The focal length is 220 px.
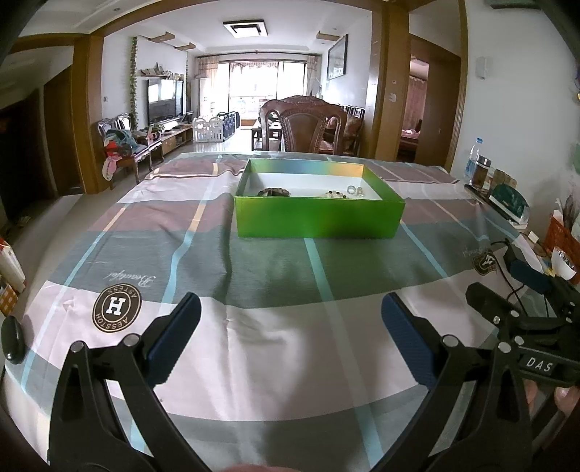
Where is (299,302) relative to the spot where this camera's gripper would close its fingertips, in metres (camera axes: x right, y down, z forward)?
(0.011, 0.050, 0.120)

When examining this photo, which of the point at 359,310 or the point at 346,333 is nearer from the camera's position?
the point at 346,333

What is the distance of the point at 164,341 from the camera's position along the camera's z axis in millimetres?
68

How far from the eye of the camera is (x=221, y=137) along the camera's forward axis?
172.82 inches

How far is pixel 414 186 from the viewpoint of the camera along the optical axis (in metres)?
0.604

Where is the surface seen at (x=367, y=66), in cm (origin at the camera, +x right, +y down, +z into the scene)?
(101.9, -214.5, 221.2)

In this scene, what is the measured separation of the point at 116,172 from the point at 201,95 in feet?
11.289

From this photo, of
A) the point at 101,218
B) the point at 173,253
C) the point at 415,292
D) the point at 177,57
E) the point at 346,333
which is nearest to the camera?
the point at 346,333

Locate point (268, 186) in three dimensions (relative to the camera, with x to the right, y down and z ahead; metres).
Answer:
(-0.049, -0.100, 0.508)

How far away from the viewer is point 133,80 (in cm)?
234.7

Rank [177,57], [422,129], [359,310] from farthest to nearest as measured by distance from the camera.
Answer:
[177,57] > [422,129] > [359,310]

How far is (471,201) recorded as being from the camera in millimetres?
575

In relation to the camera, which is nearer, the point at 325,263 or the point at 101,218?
the point at 325,263

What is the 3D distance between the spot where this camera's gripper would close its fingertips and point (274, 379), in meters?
0.110

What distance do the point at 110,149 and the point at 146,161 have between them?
843 mm

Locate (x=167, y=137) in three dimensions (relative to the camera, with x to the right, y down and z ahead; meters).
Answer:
(-2.194, -1.659, 3.317)

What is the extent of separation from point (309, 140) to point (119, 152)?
2.594m

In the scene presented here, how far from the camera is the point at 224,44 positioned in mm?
3800

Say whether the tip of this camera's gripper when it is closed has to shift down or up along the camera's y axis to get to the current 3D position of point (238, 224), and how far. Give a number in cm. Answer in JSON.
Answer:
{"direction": "up", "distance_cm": 4.4}

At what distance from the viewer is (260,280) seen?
0.276 metres

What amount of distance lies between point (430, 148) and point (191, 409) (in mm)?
3618

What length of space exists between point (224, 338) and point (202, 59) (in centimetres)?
654.5

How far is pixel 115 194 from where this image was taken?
2164mm

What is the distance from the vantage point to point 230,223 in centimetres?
38.0

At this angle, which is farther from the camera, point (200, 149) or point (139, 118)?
point (200, 149)

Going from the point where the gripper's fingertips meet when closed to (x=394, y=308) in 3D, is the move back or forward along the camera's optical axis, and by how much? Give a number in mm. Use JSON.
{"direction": "back", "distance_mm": 36}

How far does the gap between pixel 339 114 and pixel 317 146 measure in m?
0.211
